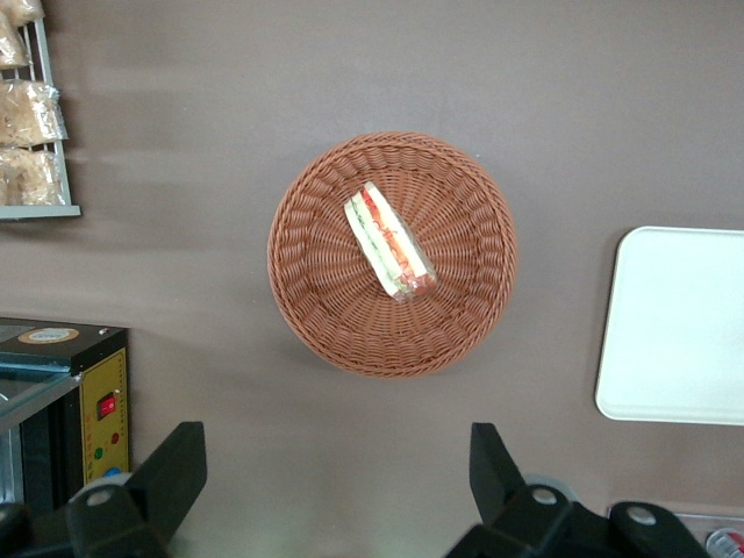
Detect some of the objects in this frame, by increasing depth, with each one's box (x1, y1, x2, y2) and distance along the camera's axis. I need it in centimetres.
wrapped sandwich: [344, 181, 437, 301]; 46.4 cm
black yellow machine: [0, 319, 130, 513]; 49.3 cm
packaged bread: [0, 80, 66, 146]; 52.5 cm
gray metal rack: [0, 19, 81, 221]; 53.5 cm
packaged bread: [0, 148, 64, 205]; 54.5 cm
brown wicker basket: [269, 133, 517, 378]; 58.2 cm
white tray: [596, 227, 744, 425]; 60.5 cm

